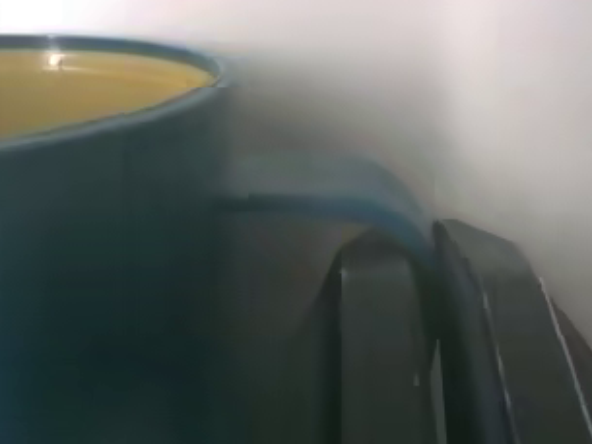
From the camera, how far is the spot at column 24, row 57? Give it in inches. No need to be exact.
around 4 in
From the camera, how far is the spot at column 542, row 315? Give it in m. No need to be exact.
around 0.07 m
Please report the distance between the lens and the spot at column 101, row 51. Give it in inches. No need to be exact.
around 4 in
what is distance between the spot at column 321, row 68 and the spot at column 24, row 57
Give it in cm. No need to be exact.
around 4 cm
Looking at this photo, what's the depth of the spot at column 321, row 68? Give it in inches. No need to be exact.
around 4 in
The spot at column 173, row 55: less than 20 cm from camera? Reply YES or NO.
YES
